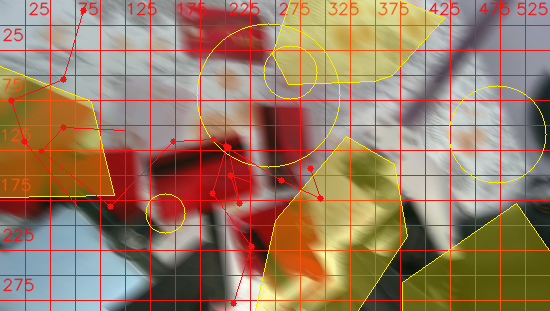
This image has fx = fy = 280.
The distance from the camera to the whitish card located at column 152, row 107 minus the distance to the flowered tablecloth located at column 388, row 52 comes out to -6.0 inches.
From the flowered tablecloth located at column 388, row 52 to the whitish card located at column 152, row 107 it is 12.5 inches.
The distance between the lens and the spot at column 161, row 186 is 8.8 inches.
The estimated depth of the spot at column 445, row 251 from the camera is 5.4 inches.
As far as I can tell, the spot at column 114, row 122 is 8.6 inches from the camera.
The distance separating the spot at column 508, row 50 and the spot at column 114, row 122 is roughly 25.1 inches.
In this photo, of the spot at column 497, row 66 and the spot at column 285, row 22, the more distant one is the spot at column 497, row 66.
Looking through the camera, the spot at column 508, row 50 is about 19.8 inches away.
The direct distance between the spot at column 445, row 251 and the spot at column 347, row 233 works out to 6.5 inches.
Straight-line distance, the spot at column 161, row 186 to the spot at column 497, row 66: 24.3 inches.
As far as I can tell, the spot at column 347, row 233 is 11.7 inches from the camera.
